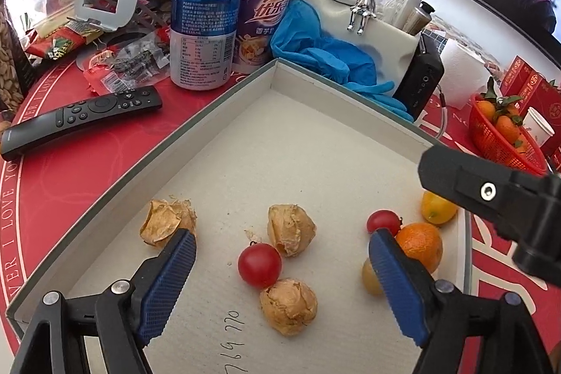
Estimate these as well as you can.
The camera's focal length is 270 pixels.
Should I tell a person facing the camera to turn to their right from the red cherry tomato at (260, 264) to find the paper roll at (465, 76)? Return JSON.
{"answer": "no"}

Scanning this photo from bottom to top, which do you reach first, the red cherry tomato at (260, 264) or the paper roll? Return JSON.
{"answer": "the red cherry tomato"}

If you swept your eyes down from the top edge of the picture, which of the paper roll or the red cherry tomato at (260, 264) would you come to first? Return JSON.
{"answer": "the paper roll"}

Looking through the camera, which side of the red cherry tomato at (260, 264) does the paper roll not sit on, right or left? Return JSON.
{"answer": "left"}

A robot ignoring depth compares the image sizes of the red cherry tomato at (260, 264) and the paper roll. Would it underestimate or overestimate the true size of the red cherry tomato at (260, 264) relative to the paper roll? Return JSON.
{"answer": "overestimate"}

